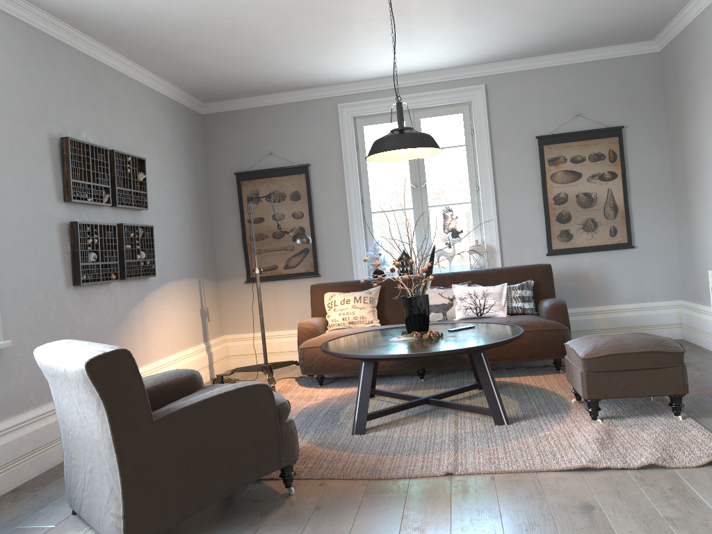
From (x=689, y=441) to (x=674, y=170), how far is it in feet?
11.2

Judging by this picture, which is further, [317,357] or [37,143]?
[317,357]

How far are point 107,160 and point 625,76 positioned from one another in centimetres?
458

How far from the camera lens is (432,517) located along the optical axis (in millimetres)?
2414

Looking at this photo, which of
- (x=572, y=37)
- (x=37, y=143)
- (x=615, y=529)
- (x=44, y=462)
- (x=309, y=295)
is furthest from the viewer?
(x=309, y=295)

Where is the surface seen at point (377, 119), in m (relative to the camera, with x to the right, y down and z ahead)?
(0.21, -1.43, 6.13)

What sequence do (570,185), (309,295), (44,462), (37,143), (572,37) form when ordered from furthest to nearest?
(309,295), (570,185), (572,37), (37,143), (44,462)

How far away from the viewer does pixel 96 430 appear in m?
2.34

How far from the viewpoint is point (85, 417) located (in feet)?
7.93

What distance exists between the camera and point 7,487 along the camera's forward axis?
3.21m

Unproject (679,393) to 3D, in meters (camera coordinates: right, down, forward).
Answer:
(1.71, 0.69, 3.26)

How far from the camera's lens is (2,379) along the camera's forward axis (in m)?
3.29

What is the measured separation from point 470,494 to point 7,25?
3.59 m

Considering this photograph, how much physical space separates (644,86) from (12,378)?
5579mm

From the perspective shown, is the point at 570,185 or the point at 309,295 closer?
the point at 570,185

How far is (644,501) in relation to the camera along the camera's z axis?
2377 mm

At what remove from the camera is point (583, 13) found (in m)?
4.75

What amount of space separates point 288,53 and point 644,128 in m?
3.33

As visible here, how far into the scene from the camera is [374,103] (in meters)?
6.07

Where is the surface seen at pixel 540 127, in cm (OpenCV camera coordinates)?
(175, -128, 585)

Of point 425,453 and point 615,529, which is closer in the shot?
point 615,529

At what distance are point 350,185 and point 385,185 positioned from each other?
1.16 ft

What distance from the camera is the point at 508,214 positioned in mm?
5917
